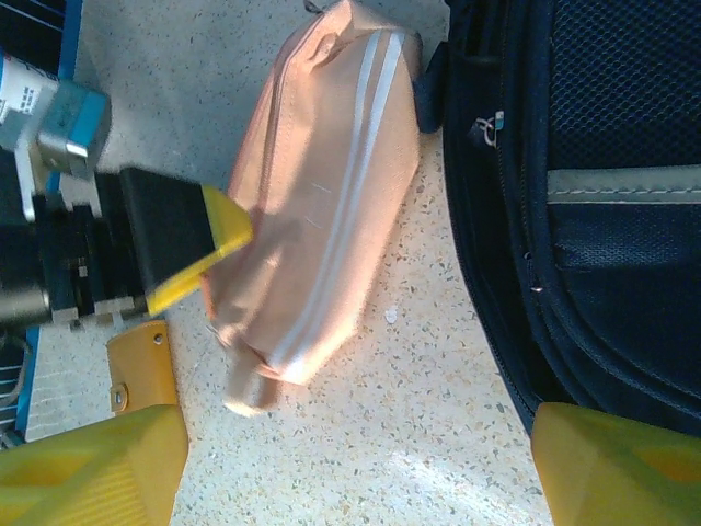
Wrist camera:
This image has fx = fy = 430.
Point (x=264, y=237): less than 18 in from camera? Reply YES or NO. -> YES
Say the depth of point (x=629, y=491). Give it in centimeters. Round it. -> approximately 6 cm
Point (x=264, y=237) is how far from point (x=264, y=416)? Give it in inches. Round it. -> approximately 5 in
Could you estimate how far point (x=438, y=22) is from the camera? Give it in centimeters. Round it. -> approximately 23 cm
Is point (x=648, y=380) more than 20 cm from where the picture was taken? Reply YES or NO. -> NO
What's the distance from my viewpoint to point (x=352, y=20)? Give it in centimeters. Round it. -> approximately 21 cm
